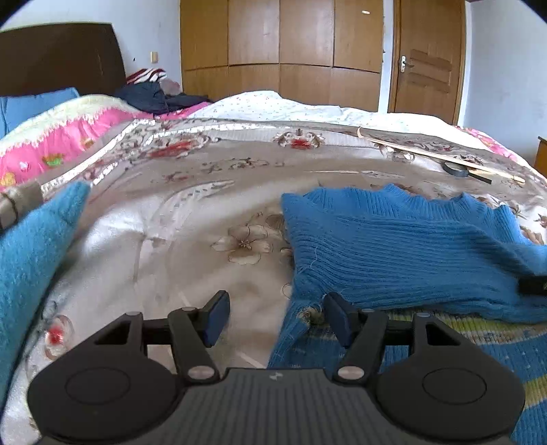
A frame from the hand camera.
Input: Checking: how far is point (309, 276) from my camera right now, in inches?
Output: 6.4
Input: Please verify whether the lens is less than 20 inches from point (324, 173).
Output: yes
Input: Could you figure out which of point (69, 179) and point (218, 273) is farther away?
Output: point (69, 179)
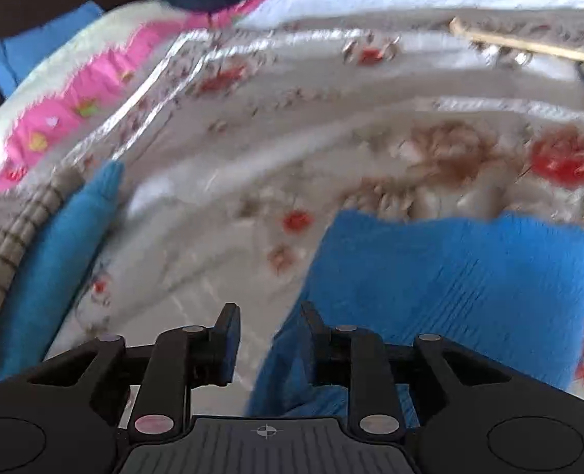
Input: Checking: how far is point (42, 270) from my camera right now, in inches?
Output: 13.3
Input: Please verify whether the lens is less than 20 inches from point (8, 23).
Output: no
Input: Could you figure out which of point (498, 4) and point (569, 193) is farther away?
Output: point (498, 4)
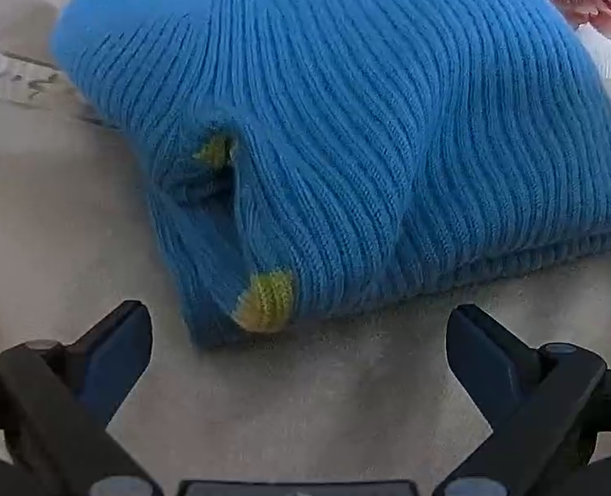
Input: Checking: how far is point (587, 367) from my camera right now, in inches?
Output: 3.5
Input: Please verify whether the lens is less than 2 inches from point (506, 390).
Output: no
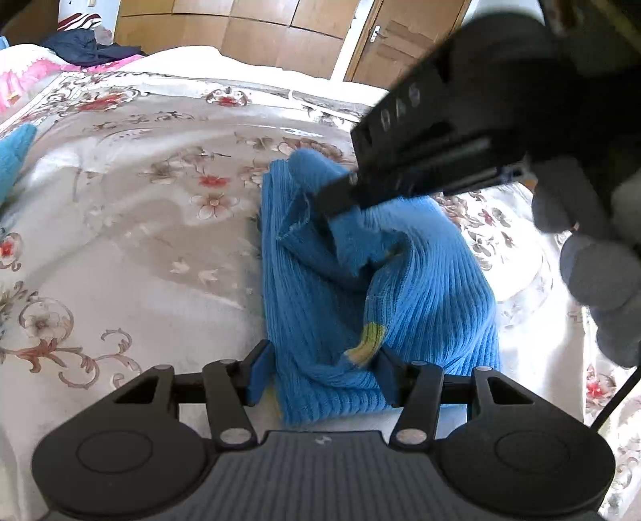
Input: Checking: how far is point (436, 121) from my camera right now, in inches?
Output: 3.0
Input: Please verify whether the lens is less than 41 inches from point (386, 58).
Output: no
